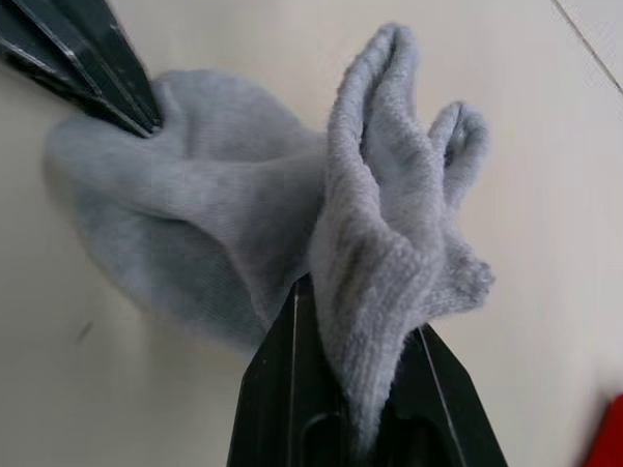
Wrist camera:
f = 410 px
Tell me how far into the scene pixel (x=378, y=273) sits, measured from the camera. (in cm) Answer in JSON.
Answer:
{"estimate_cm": 5.8}
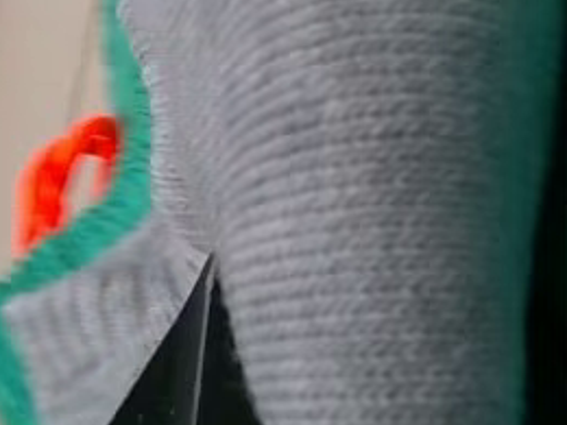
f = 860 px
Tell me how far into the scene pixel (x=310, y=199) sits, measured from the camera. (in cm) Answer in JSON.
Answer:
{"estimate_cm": 5.8}
